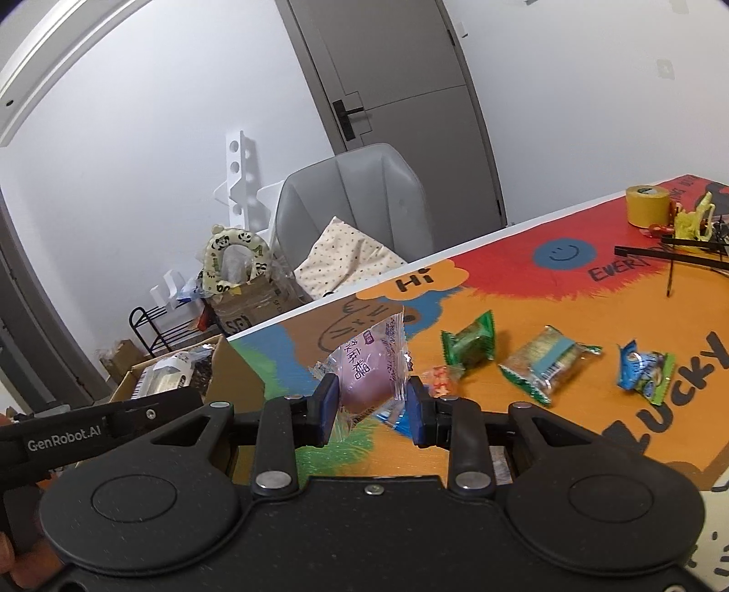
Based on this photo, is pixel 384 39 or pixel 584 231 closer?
pixel 584 231

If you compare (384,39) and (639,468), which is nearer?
(639,468)

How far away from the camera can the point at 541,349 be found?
10.62 inches

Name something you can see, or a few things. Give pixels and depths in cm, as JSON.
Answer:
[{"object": "green-and-blue cracker packet", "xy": [547, 360], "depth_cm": 25.7}, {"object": "blue packet", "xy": [647, 369], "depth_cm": 20.2}, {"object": "small orange sweet", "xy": [440, 380], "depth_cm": 28.2}, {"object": "purple mochi packet", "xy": [372, 369], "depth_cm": 14.0}, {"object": "green packet", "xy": [469, 342], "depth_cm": 30.1}, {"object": "yellow tape roll", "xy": [647, 205], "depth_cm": 37.2}]

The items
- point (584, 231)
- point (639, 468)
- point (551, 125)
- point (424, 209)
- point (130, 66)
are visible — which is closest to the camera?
point (639, 468)

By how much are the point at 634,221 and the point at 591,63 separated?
73.5 cm

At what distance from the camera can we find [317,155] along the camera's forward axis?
1.740m

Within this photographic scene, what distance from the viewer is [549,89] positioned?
99.7 cm

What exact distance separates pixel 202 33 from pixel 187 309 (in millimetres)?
1763

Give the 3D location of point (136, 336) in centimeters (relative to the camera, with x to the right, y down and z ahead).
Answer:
(-177.1, 26.7, 208.0)

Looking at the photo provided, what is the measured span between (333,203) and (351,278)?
0.838 feet

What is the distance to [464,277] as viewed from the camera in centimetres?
45.8

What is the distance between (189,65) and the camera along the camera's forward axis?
136.9 cm

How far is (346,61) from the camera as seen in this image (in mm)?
1506

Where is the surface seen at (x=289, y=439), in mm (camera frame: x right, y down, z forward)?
(-20, 32, 74)

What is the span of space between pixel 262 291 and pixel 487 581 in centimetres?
177.9

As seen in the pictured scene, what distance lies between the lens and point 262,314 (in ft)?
5.797

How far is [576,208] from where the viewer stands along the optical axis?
52.7 cm
